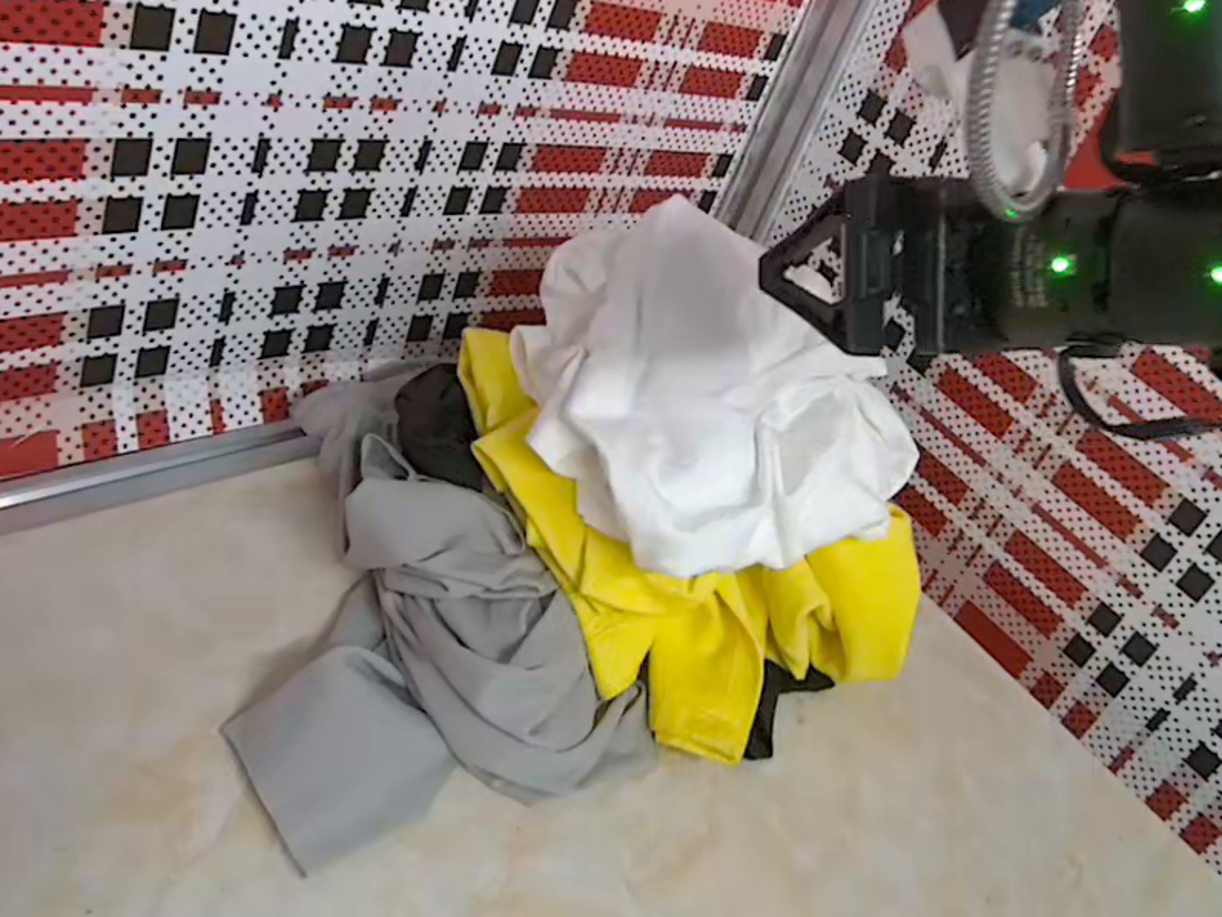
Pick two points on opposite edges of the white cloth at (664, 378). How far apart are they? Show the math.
Actual size ≈ 23.5 cm
Opposite edges: (547, 270), (838, 538)
Size in pixels = sqrt((838 - 547)^2 + (538 - 270)^2) = 396 px
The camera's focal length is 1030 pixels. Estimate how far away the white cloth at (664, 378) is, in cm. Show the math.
Depth = focal length * actual size / size in pixels = 1030 * 23.5 / 396 = 61.1 cm
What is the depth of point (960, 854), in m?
0.631
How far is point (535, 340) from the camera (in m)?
0.609
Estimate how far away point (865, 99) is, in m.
0.837
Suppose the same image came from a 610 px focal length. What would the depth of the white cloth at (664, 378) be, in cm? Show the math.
Depth = focal length * actual size / size in pixels = 610 * 23.5 / 396 = 36.2 cm
